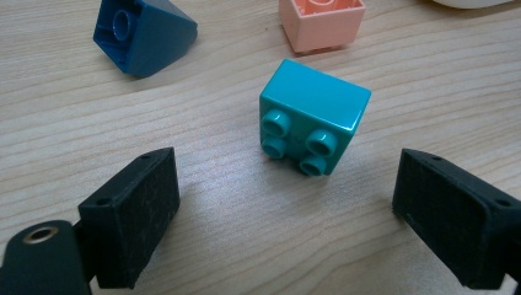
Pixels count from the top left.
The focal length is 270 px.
After a horizontal mirror of the image, is the shiny teal brick near (315,113) found to the right or left of the dark blue sloped brick near (144,33)?
A) right B) left
=> B)
Would moving the shiny teal brick near (315,113) leftward in the camera view bring it horizontally closer to the dark blue sloped brick near (144,33)?
A) yes B) no
=> A)
